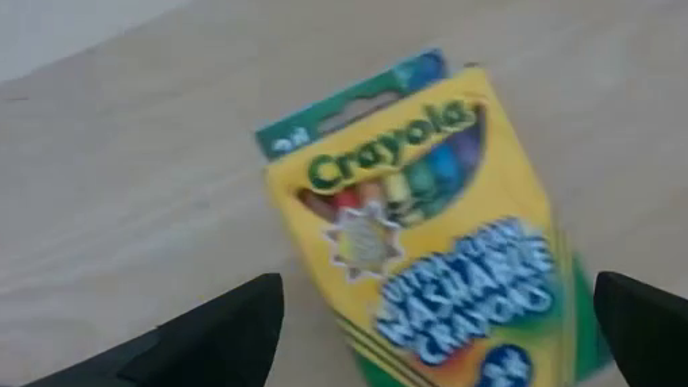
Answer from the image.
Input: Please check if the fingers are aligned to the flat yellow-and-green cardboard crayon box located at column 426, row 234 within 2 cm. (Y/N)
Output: Y
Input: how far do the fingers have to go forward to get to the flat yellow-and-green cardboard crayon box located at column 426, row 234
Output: approximately 2 cm
